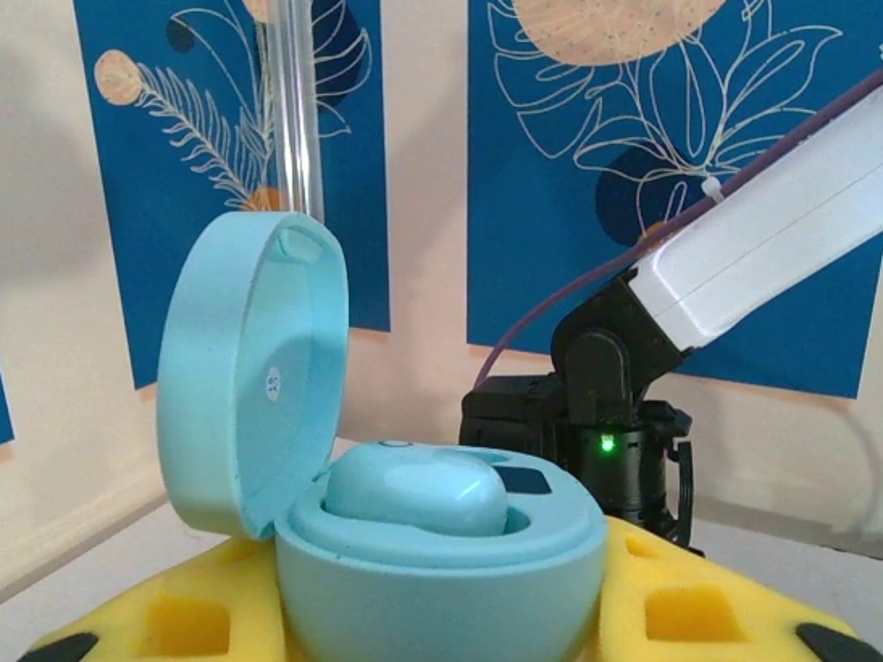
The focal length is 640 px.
> Suppose the round lid gets bumped rightward in the photo. Does that move it toward the centre?
Yes.
> Reading the photo left to right like a line of English text, do you come to the round lid before or after the photo's centre?
Before.
